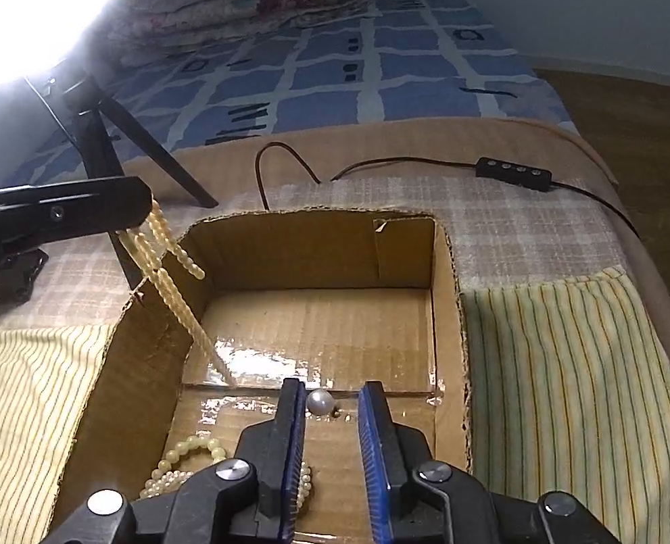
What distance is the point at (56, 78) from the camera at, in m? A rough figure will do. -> 0.25 meters
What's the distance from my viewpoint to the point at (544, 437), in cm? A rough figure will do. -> 19 centimeters
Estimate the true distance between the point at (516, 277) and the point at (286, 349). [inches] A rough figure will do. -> 6 inches
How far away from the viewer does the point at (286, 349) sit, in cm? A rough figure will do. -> 25 centimeters
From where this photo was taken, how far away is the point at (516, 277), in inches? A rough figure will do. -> 11 inches
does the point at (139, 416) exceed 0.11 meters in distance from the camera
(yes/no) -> yes
